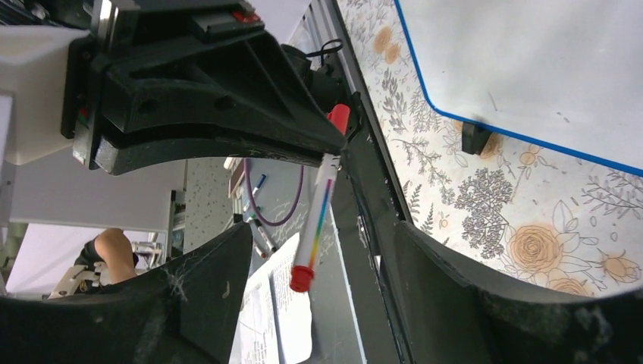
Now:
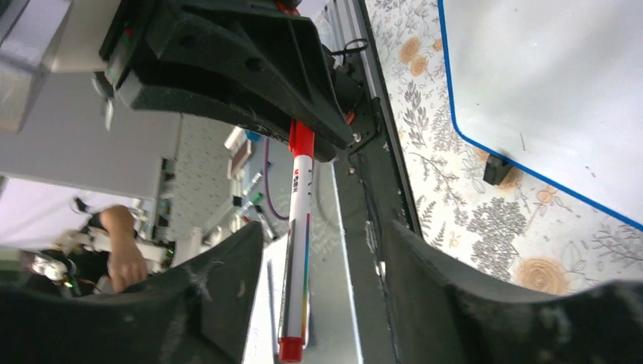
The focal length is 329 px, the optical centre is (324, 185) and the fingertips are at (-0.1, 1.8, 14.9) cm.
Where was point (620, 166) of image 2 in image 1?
[591, 104]
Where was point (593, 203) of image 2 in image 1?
[576, 153]
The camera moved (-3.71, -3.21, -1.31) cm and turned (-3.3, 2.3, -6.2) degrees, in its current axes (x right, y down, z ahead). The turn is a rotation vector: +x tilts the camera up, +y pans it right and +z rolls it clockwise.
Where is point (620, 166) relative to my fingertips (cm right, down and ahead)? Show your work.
Same point in image 1: (591, 104)
Lens distortion: small
With the camera's turn undone = (591, 104) rotated by (3.3, -2.3, 6.2) degrees = (581, 115)
Shift in y = 115 - 166 = -51 px
Pixels from centre = 115 - 185 = -70 px
Depth = (focal length * move down - pixels from centre * move ahead) / shift = (329 * (-3.21) - (-70) * (-1.31)) / (-51) = (-1056.09 - 91.7) / (-51) = -1147.79 / (-51) = 22.5 cm
Right of the camera ≈ 20.5 cm
Down from the camera ≈ -1.3 cm
From the fingertips = (right, down, depth) - fingertips = (20.5, -1.3, 22.5) - (-0.1, 1.8, 14.9) = (20.6, -3.1, 7.6) cm
Between the fingers? no
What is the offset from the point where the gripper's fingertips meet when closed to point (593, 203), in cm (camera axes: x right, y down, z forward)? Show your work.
Same point in image 1: (576, 153)
Lens distortion: small
With the camera's turn undone = (576, 153) rotated by (3.3, -2.3, 6.2) degrees = (560, 161)
Shift in y = 161 - 203 = -42 px
Pixels from centre = 161 - 185 = -24 px
Depth = (focal length * move down - pixels from centre * move ahead) / shift = (329 * (-3.21) - (-24) * (-1.31)) / (-42) = (-1056.09 - 31.44) / (-42) = -1087.53 / (-42) = 25.9 cm
Right of the camera ≈ 21.5 cm
Down from the camera ≈ 1.4 cm
From the fingertips = (right, down, depth) - fingertips = (21.5, 1.4, 25.9) - (-0.1, 1.8, 14.9) = (21.6, -0.4, 11.0) cm
Between the fingers? no
